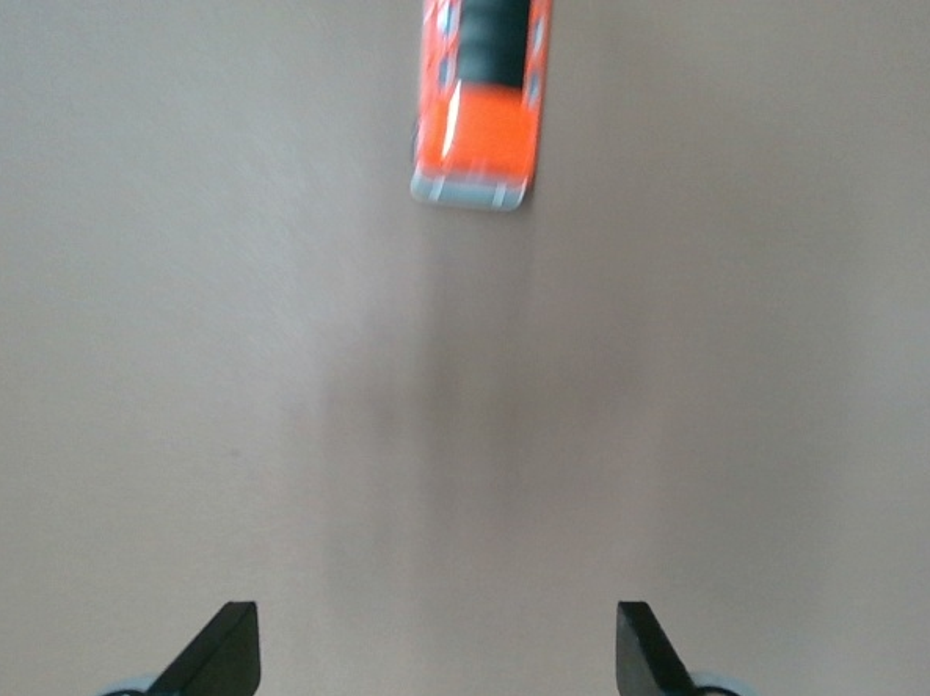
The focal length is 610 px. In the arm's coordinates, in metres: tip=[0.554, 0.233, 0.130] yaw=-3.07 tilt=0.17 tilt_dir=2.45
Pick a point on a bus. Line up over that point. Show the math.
Bus: at (480, 110)
Where the gripper would land: (422, 458)
Error right in the image ≈ 0.028 m
Error up in the image ≈ 0.151 m
Image right, in the arm's axes = (cos(yaw), sin(yaw)) = (cos(-3.07), sin(-3.07)) = (-0.997, -0.072)
Image up, in the arm's axes = (-sin(yaw), cos(yaw)) = (0.072, -0.997)
Move = error right * image right + error up * image up = 0.028 * (-0.997, -0.072) + 0.151 * (0.072, -0.997) = (-0.017, -0.153) m
New position = tip + move = (0.554, 0.233) + (-0.017, -0.153) = (0.537, 0.080) m
Distance to move = sqrt((-0.017)^2 + (-0.153)^2) = 0.154 m
Lined up already (within 0.02 m)? 0.154 >= 0.02, so no
